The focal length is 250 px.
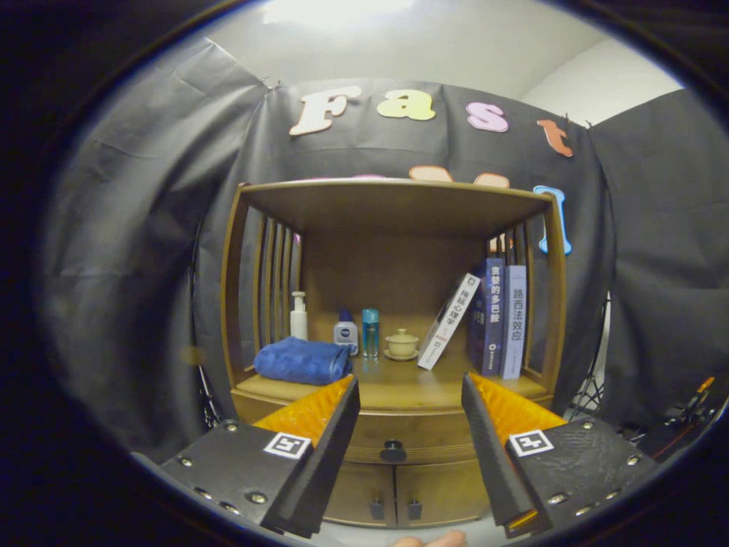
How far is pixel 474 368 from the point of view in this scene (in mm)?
462

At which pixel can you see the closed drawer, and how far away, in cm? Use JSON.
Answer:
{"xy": [393, 434], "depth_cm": 29.2}

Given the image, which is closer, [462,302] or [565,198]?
[462,302]

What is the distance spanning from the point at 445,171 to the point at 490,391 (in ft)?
2.652

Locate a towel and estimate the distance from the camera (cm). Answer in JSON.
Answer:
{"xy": [302, 361], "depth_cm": 41.0}

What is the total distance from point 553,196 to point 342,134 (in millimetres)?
768

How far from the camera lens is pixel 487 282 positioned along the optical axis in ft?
1.426

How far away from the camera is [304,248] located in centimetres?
71.1

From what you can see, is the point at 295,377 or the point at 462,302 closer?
the point at 295,377

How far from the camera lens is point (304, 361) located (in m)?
0.409

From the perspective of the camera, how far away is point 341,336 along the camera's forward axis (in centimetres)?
60.9

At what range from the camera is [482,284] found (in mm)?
466

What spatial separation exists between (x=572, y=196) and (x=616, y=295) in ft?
1.823

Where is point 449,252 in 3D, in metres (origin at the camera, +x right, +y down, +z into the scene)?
(0.237, -0.070, 0.672)

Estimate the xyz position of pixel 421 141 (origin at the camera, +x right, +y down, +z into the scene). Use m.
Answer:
(0.176, -0.549, 0.763)

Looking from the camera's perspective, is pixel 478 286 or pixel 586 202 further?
pixel 586 202

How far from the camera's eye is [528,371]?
1.188 ft

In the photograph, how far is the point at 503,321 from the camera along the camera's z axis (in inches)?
16.22

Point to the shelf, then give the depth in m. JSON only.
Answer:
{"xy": [408, 389], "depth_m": 0.388}

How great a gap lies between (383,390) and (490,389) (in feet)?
1.059
